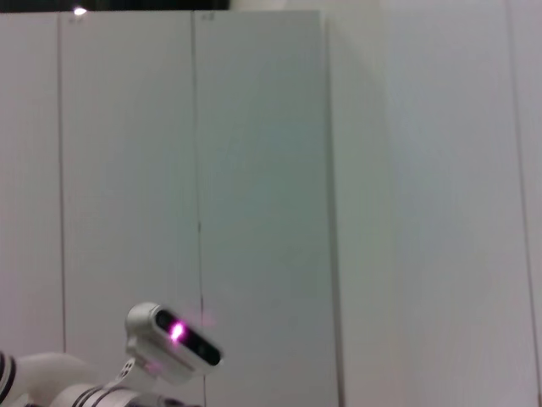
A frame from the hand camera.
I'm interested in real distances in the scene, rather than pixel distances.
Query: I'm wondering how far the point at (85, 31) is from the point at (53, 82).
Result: 0.16 m
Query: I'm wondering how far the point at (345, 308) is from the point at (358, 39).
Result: 0.67 m
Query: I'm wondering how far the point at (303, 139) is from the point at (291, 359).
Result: 0.61 m
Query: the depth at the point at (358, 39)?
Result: 1.18 m
